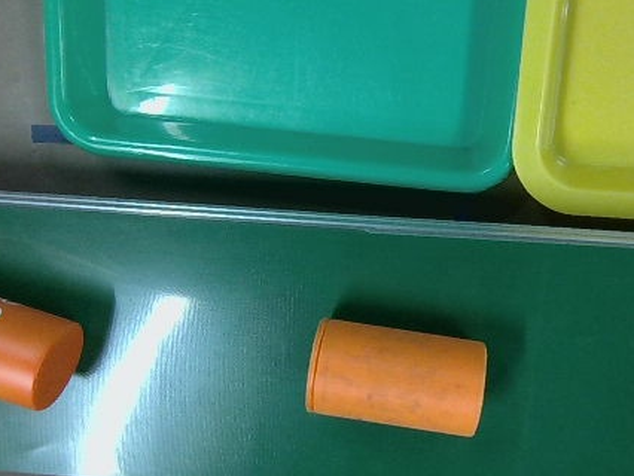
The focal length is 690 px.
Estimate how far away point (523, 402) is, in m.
0.35
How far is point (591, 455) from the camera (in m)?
0.36
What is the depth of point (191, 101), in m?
0.38
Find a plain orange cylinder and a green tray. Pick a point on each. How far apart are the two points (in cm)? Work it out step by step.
Plain orange cylinder: at (377, 374), depth ~ 31.4 cm
Green tray: at (295, 39), depth ~ 37.3 cm
Offset across the image ~ 17.7 cm
Depth offset = 37.3 - 31.4 = 5.9 cm
Distance = sqrt(offset across the image**2 + depth offset**2) = sqrt(17.7**2 + 5.9**2) = 18.7 cm
